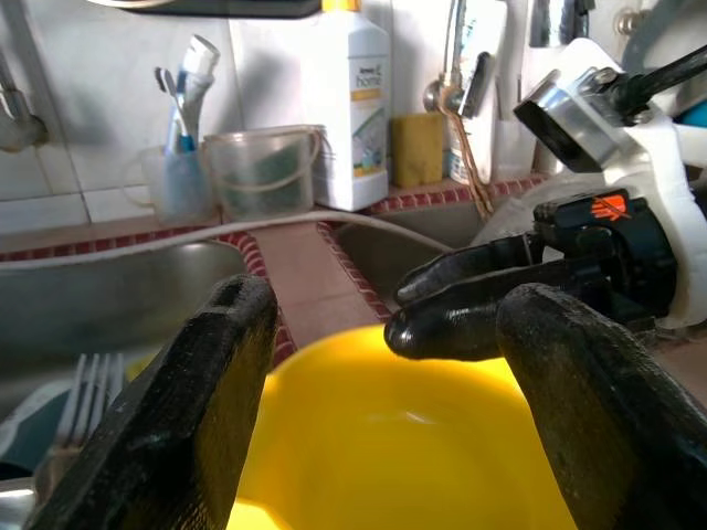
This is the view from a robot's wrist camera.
Give me the direct distance from point x=14, y=99 to point x=563, y=298. Give it in cm. Answer in JSON. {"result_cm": 52.1}
Need the camera-distance difference: point x=219, y=177 minus point x=563, y=298. Give it in cm. Answer in JSON. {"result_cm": 35.5}
closest to cam between point x=475, y=33 and point x=197, y=362? Answer in JSON. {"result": "point x=197, y=362"}
Report the depth value at point x=14, y=99. Give it in cm. Answer in JSON. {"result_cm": 42.3}
quick check: point x=444, y=228 or point x=615, y=375 closer to cam? Answer in JSON. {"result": "point x=615, y=375"}
Measure how far point x=475, y=33 and point x=615, y=375 are from each other. Give it in cm. Answer in JSON. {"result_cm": 55.2}
How much is the distance from point x=197, y=362 to point x=219, y=177, in cm? Answer in JSON. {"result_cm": 40.7}
